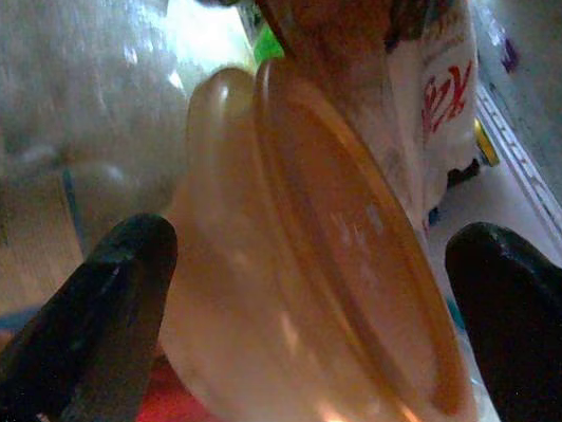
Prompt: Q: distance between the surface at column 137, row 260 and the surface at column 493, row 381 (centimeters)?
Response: 7.1 centimeters

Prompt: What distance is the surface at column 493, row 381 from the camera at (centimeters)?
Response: 8.1 centimeters

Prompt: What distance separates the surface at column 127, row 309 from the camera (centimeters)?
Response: 6.9 centimeters

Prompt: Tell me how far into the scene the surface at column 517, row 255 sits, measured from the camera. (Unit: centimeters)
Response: 7.9 centimeters

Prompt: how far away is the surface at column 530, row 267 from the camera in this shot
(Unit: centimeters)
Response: 7.5 centimeters

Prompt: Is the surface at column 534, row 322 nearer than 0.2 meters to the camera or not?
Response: yes

